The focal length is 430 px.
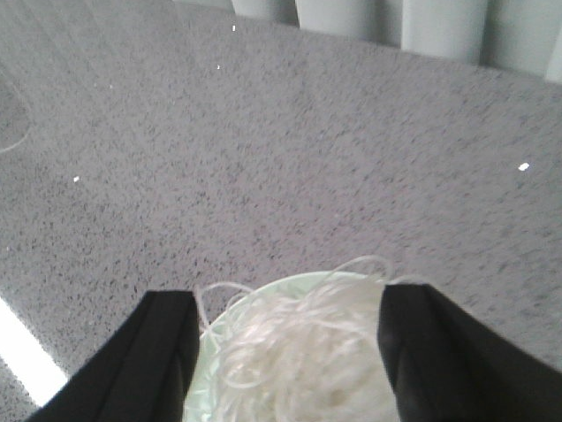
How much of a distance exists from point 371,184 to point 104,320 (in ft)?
0.752

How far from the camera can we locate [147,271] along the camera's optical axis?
1.136ft

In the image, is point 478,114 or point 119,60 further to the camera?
point 119,60

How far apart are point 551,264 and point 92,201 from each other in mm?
374

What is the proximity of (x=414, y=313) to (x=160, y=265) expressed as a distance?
282mm

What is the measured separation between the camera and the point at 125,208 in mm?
394

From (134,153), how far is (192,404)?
26.6cm

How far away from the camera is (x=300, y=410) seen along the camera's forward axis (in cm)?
19.8

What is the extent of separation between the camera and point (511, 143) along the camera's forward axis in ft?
1.132

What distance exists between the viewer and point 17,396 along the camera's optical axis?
0.304 meters

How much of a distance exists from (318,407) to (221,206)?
0.209 metres

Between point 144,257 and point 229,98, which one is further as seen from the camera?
point 229,98

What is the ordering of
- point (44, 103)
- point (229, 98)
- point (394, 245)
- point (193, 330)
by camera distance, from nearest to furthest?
point (193, 330), point (394, 245), point (229, 98), point (44, 103)

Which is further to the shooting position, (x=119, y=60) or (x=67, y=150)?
(x=119, y=60)

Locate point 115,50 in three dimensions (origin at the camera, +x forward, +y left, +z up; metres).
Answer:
(0.582, 0.222, 0.215)

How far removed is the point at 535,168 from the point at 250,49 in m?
0.333

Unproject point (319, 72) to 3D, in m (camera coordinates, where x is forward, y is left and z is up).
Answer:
(0.456, -0.040, 0.145)

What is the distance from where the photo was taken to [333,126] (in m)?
0.401

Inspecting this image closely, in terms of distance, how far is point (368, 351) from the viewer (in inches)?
7.43

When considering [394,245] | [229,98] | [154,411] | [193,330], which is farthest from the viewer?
[229,98]

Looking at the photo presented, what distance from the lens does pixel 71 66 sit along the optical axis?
58.1cm

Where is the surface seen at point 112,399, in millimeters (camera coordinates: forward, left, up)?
(70, 27, -30)

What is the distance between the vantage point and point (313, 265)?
0.317 m
